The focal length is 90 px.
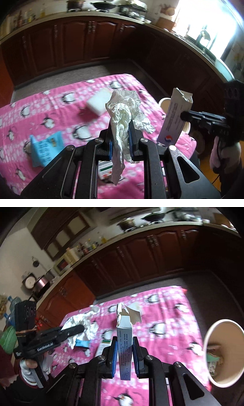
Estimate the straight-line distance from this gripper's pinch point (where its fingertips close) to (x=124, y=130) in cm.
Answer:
3.2

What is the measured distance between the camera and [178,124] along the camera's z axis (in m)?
0.155

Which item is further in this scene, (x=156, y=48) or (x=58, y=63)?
(x=156, y=48)

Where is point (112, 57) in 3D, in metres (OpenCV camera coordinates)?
(-0.135, -0.672, 1.392)

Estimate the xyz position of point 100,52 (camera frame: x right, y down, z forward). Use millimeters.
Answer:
(-283, -681, 1198)

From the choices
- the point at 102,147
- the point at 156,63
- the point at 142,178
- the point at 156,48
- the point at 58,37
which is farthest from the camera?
the point at 156,63

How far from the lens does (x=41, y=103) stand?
9.81 inches

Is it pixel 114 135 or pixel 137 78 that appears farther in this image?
pixel 137 78

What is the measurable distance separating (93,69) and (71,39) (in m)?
0.560

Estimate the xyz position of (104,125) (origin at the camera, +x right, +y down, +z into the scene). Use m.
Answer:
(-0.047, 0.075, 0.272)

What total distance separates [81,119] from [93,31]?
1105 mm

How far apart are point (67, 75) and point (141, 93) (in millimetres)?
1102

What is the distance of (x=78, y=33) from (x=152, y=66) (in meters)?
1.126

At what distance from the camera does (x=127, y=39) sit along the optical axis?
1.239 meters

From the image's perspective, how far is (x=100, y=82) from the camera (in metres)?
0.376

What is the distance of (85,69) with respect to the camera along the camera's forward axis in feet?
4.059

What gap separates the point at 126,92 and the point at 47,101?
293 millimetres

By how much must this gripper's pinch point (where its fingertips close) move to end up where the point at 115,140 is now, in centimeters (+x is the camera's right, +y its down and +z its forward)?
(-0.5, 0.5, -4.3)

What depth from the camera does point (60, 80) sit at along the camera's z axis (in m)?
1.008

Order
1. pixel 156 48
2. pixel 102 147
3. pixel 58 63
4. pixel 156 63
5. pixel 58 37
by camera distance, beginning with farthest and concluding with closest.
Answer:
pixel 156 63
pixel 156 48
pixel 58 63
pixel 58 37
pixel 102 147

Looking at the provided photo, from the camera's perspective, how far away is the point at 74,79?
1081mm

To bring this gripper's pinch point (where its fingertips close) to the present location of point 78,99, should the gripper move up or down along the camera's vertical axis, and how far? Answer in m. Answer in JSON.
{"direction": "up", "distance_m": 0.038}

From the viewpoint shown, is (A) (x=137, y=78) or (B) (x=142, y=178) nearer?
(B) (x=142, y=178)

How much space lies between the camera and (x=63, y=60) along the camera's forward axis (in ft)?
3.157

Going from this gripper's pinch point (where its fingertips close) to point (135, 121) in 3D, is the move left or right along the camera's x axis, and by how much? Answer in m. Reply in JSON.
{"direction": "right", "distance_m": 0.021}

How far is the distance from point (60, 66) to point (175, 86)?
1.543 meters

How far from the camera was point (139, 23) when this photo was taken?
3.457 ft
